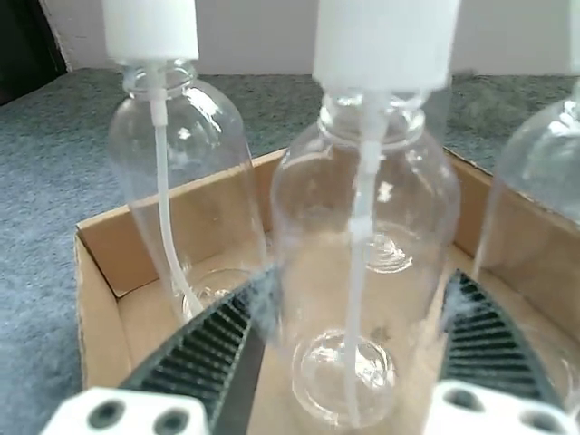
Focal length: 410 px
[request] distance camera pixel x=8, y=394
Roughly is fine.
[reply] I'd say 16 centimeters.
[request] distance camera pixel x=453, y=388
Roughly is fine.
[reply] I'd say 8 centimeters.
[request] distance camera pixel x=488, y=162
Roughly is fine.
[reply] I'd say 23 centimeters.
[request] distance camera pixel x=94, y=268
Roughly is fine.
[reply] I'd say 17 centimeters.
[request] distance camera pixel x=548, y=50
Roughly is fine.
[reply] I'd say 32 centimeters.
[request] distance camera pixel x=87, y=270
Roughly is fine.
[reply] I'd say 16 centimeters.
